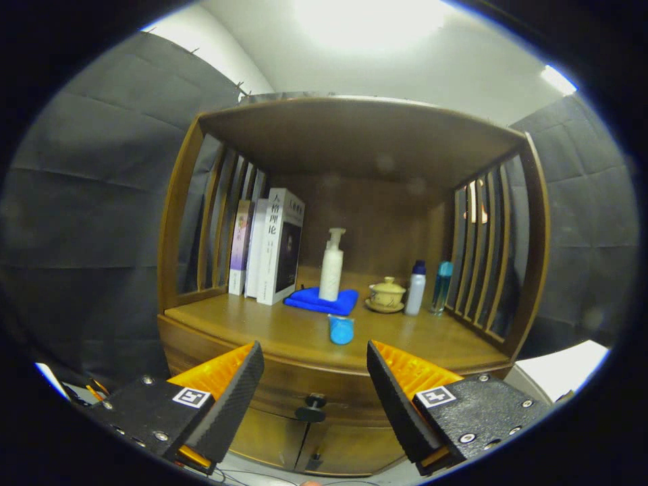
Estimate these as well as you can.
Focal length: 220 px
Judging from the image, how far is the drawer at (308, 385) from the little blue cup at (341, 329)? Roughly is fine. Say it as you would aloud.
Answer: Ninety-eight millimetres
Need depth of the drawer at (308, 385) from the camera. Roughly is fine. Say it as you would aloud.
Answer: Two hundred nine millimetres
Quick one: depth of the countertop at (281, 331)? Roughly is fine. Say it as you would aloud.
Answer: Three hundred millimetres
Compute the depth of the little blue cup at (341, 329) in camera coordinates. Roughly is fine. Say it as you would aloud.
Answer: Two hundred seventy-six millimetres
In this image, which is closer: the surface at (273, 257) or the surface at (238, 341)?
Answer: The surface at (238, 341)
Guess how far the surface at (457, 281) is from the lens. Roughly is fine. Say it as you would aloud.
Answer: Four hundred sixty-four millimetres
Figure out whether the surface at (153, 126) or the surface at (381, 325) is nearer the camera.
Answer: The surface at (381, 325)
